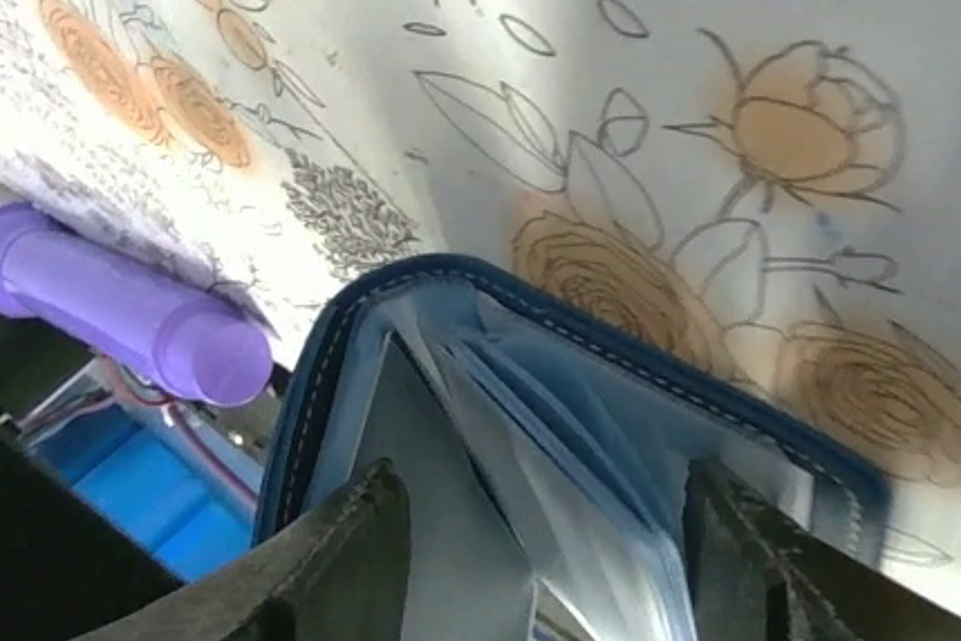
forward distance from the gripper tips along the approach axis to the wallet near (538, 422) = 1 cm
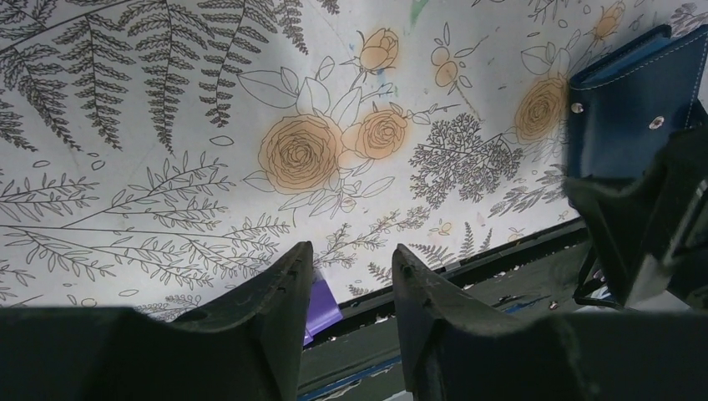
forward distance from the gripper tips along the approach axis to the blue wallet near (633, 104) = 10 cm
